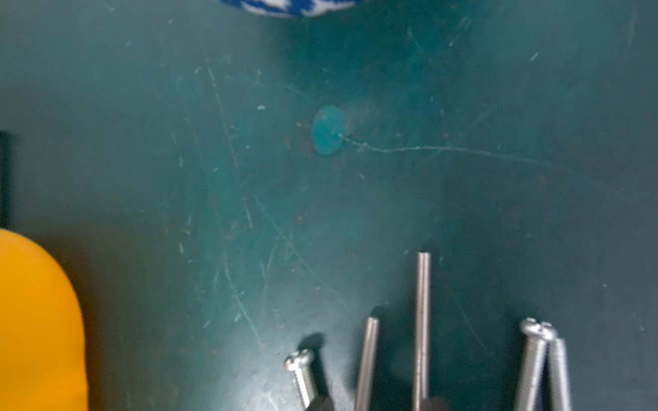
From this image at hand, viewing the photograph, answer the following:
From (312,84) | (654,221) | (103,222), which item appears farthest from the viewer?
(103,222)

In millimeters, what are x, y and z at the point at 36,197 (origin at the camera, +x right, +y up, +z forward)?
(-117, 2, 150)

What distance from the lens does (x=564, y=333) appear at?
0.088m

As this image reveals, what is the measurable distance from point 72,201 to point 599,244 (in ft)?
0.612

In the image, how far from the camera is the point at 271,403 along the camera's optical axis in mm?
113

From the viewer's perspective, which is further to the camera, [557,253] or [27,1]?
[27,1]

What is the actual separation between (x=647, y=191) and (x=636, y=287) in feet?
0.084

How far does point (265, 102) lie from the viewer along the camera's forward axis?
0.404 ft

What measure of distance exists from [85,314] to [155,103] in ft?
0.264

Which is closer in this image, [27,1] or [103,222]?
[103,222]

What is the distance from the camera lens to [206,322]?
123 mm

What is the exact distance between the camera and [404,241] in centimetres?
10.4

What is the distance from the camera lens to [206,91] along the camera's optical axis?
0.131 meters

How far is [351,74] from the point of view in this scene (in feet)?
0.375

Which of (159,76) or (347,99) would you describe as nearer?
(347,99)

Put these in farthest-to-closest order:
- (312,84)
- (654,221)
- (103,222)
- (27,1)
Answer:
(27,1) > (103,222) > (312,84) > (654,221)

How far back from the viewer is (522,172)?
0.095 meters

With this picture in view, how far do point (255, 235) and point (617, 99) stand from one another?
0.118 m

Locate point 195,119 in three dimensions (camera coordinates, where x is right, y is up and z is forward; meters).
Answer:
(-0.048, 0.029, 0.131)

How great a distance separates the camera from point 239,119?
12.6 centimetres

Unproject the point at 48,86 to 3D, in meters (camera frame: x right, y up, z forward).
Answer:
(-0.113, 0.044, 0.154)

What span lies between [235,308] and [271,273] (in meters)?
0.018

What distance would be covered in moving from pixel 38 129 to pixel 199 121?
0.075m
